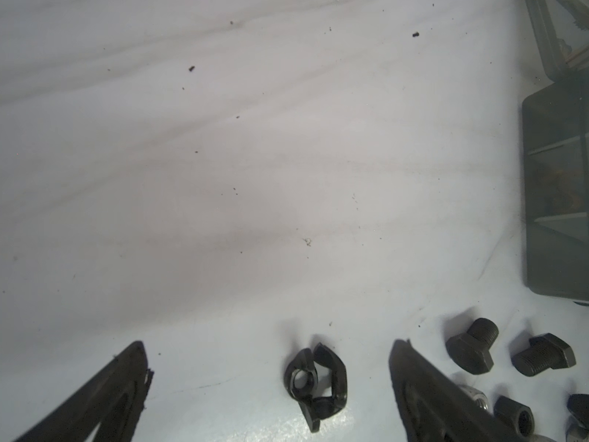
Q1. Give the depth of point [133, 51] relative to the camera. In centimeters, please.
A1. 13.3 cm

Q2. How far is the black winged nut @ [315, 382] from me, looking through this camera in centimeters?
A2. 15.1 cm

Q3. Give me the range from the camera to point [412, 176]. In centimeters, please.
A3. 21.1 cm

Q4. So how far away from us is point [334, 244] in this picture in centimeters?
A4. 17.4 cm

Q5. which is deeper point [87, 145] or point [222, 74]
A5. point [222, 74]

Q6. How far back from the lens is point [158, 101] in centimeters?
A6. 13.6 cm

